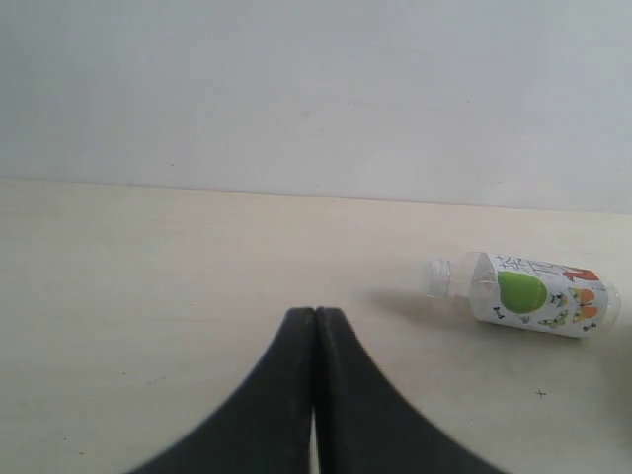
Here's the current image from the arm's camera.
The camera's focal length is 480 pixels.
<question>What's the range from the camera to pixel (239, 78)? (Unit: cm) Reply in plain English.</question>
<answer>Pixel (239, 78) has a depth from the camera of 61.4 cm.</answer>
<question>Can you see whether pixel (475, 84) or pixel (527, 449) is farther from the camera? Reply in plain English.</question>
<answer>Of pixel (475, 84) and pixel (527, 449), the one farther from the camera is pixel (475, 84).</answer>
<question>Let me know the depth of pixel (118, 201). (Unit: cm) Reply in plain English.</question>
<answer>Pixel (118, 201) has a depth from the camera of 61.0 cm.</answer>
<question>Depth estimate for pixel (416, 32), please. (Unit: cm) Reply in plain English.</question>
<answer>Pixel (416, 32) sits 62.3 cm from the camera.</answer>
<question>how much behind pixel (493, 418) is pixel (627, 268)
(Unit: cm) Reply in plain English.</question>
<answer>The depth of pixel (627, 268) exceeds that of pixel (493, 418) by 28.0 cm.</answer>
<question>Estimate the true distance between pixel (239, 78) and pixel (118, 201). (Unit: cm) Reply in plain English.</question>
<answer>As the crow flies, pixel (239, 78) to pixel (118, 201) is 21.6 cm.</answer>
